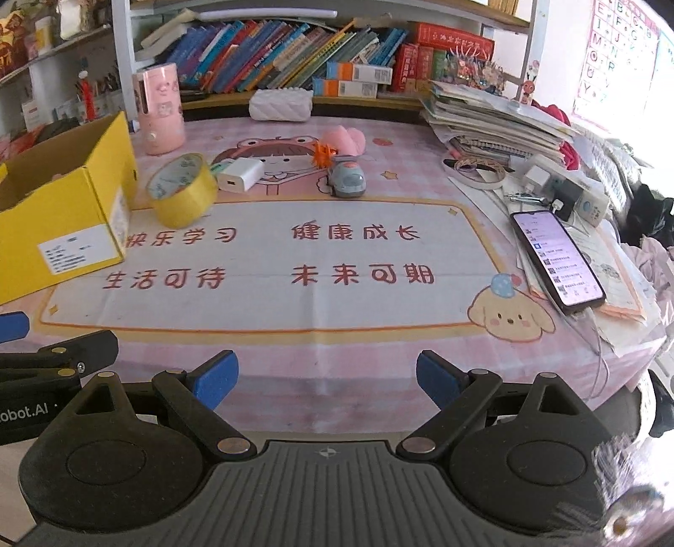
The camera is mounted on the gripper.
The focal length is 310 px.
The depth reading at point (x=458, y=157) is 49.9 cm.
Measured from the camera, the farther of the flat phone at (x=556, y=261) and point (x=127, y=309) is the flat phone at (x=556, y=261).
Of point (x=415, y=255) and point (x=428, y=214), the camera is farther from point (x=428, y=214).
